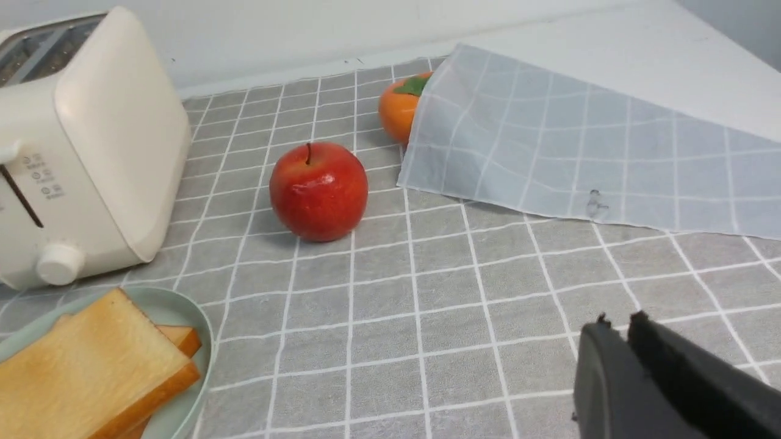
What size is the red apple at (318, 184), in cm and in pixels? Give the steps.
Physical span ≈ 8.2 cm
Edge pixels: (318, 142), (318, 241)
Span in pixels = 241 - 142 = 99 px
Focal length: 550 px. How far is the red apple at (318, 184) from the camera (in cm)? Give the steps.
Depth = focal length * physical span / span in pixels = 550 * 8.2 / 99 = 45.6 cm
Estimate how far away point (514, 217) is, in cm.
45.9
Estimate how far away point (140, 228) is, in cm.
44.3
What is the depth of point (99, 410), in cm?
32.7
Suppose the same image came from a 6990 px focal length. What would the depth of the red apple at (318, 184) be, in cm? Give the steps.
Depth = focal length * physical span / span in pixels = 6990 * 8.2 / 99 = 579.0 cm
